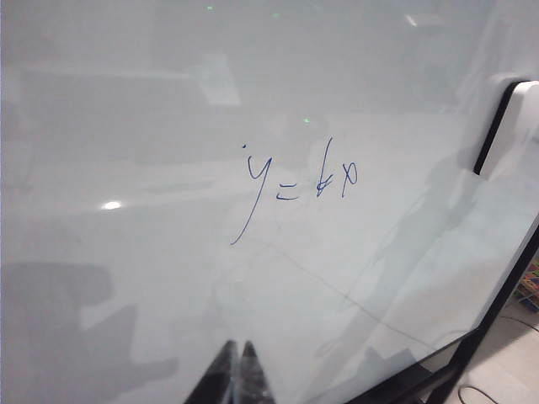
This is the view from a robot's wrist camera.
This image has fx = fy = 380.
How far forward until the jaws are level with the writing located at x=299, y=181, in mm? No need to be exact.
219 mm

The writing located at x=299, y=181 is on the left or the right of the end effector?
Right

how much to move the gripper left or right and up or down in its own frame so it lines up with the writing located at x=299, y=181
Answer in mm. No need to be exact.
26 mm right, 57 mm down

